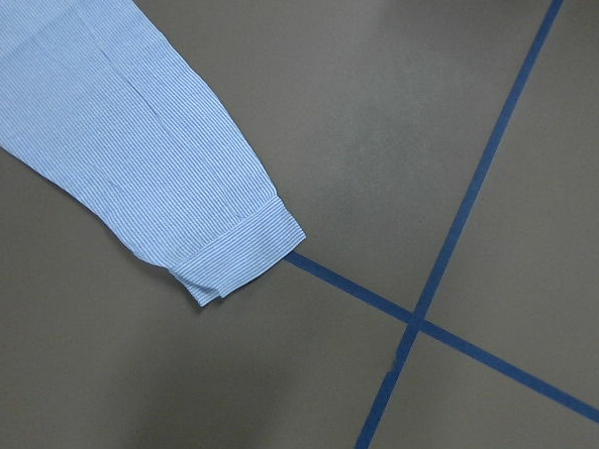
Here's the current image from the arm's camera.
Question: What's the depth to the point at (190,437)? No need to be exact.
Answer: approx. 34 centimeters

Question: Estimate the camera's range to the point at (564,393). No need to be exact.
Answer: approx. 37 centimeters

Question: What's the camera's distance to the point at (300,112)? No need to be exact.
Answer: approx. 42 centimeters

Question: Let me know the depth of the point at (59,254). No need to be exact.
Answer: approx. 37 centimeters

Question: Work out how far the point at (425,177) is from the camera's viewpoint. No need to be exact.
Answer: approx. 41 centimeters

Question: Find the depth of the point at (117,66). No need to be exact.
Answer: approx. 41 centimeters

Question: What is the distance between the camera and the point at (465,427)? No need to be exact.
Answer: approx. 36 centimeters

